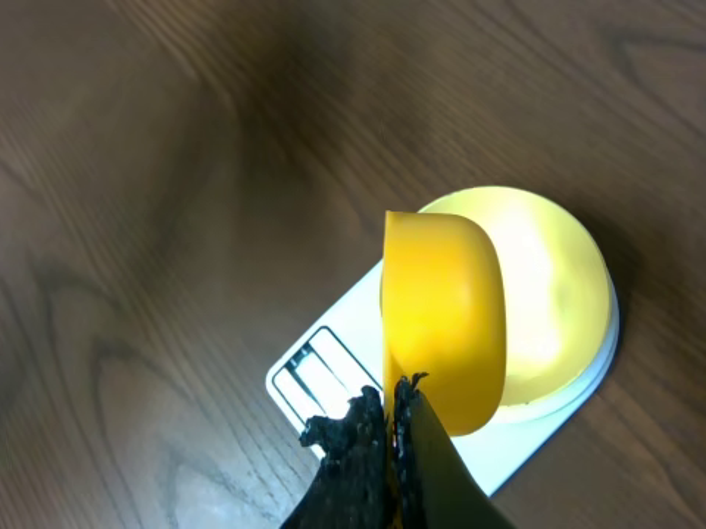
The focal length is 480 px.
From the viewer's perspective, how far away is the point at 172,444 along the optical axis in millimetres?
353

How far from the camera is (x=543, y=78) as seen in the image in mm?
369

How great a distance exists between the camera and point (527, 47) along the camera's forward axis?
1.253 feet

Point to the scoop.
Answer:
(446, 315)

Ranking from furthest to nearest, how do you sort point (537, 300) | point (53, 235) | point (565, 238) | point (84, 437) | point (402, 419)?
point (53, 235) → point (84, 437) → point (537, 300) → point (565, 238) → point (402, 419)

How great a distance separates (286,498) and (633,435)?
0.225 m

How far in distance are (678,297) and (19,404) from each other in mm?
499

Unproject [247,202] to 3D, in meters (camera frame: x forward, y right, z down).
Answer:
(0.401, -0.087, -0.052)

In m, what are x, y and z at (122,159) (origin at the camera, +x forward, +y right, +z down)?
(0.449, -0.212, -0.097)

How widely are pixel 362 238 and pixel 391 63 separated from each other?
0.162 m

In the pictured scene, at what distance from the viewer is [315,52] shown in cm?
43.4

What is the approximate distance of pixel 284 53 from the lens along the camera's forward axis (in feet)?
1.450

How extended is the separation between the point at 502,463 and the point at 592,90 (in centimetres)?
28.1

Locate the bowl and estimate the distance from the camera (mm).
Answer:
(556, 300), 269 mm

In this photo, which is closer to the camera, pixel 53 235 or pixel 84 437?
pixel 84 437

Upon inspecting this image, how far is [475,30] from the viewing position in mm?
399

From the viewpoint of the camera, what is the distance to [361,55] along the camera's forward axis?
420 mm

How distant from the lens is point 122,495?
35.1 cm

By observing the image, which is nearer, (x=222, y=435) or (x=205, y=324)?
(x=222, y=435)
